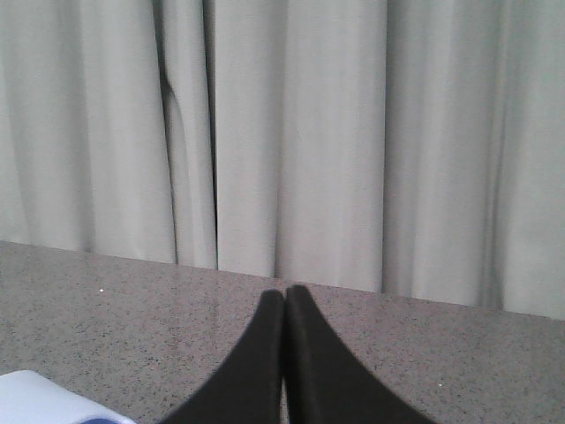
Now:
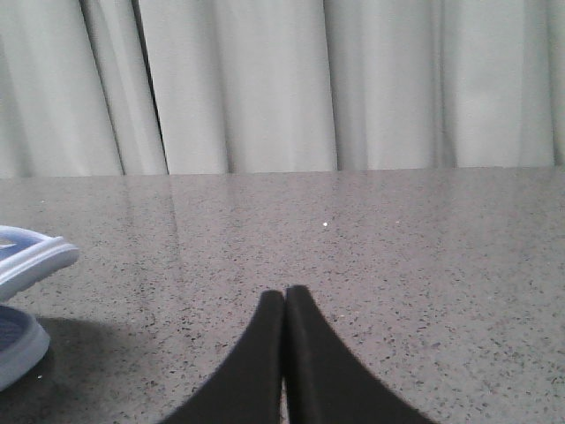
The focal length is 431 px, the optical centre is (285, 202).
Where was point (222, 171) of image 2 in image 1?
[268, 275]
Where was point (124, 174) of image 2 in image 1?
[176, 263]
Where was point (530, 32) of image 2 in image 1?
out of view
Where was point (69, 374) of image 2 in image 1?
out of view
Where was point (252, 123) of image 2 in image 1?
[304, 233]
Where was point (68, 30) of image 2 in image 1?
[149, 132]
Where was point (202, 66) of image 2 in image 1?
[264, 179]
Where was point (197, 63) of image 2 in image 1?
[260, 175]
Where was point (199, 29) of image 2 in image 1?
[266, 147]
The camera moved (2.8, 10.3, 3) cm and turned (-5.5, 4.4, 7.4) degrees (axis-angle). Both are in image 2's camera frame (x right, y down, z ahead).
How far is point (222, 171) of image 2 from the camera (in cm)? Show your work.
In image 1: (268, 275)
Lens distortion: small
Corrected for the turn = (268, 275) rotated by (5.5, -4.4, -7.4) degrees = (242, 237)
Disparity in y = 237 - 171 = 66 px
Pixels from centre = 237 - 202 = 35 px
Depth = (focal length · move down - pixels from centre · move ahead) / disparity = (431 · 10.3 - 35 · 3) / 66 = (4439.3 - 105) / 66 = 4334.3 / 66 = 65.7 cm
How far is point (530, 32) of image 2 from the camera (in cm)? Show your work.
In image 1: out of view, so can't triangulate
Estimated depth ≈ 54.2 cm
